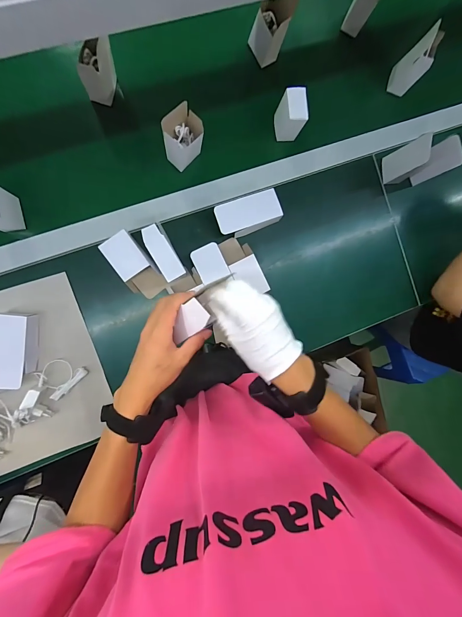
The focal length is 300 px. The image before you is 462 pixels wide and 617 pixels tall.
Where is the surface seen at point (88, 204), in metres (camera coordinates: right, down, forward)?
(-0.400, -0.292, 0.839)

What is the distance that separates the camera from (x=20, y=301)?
2.251 ft

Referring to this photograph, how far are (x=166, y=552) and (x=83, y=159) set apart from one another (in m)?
0.860

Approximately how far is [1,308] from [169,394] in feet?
1.585

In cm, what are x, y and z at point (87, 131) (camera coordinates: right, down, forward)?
(-35.8, -44.2, 74.7)

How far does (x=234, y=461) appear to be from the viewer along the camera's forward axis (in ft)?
1.057

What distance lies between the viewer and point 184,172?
26.78 inches

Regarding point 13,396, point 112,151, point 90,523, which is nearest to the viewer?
point 90,523

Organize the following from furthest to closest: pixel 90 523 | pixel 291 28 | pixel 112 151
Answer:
1. pixel 291 28
2. pixel 112 151
3. pixel 90 523

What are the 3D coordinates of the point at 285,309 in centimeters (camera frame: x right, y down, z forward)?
(17.2, 0.5, 94.7)

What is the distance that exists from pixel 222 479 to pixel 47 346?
54.5 cm

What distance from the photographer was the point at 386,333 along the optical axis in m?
1.122

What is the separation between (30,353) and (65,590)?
1.459 feet

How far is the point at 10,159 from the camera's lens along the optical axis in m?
0.675

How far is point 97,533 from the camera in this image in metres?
0.332

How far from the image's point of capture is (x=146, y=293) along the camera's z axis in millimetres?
658

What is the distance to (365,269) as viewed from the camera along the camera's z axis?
80.8 cm

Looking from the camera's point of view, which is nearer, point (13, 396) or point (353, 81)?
point (13, 396)

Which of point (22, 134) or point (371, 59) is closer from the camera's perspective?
point (22, 134)

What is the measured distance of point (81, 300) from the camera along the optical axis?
640 millimetres

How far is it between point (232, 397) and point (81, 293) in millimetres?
398

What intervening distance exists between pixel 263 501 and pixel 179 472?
11.1 cm

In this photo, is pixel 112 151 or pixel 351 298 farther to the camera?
pixel 351 298
